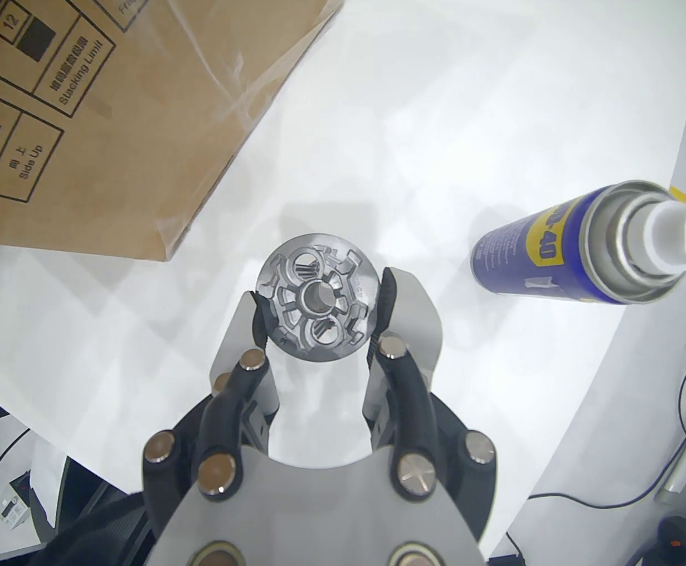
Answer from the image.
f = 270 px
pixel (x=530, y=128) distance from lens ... 18.5cm.
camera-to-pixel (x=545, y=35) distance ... 18.2cm.
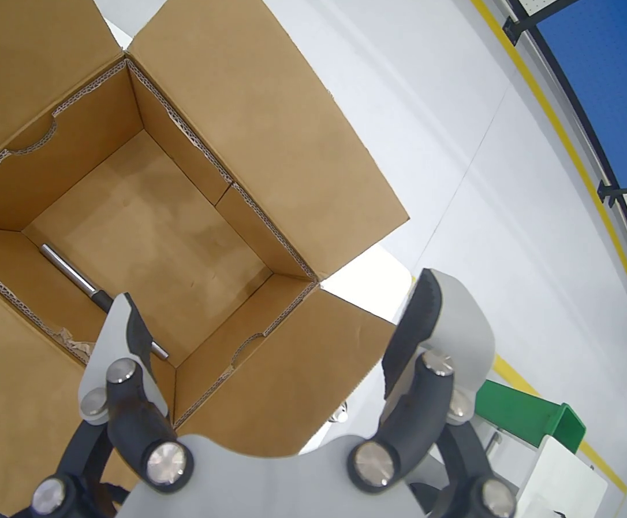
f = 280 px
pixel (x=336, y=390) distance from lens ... 22.5cm.
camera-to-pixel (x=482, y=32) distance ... 164.9cm.
